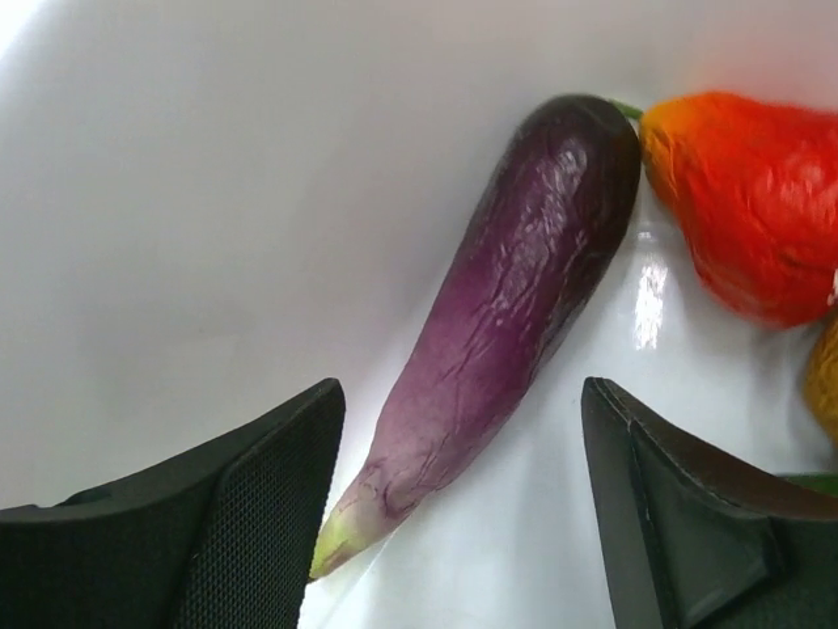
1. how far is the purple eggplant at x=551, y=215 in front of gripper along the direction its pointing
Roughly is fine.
Around 5 centimeters
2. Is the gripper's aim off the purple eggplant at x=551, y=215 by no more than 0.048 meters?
Yes
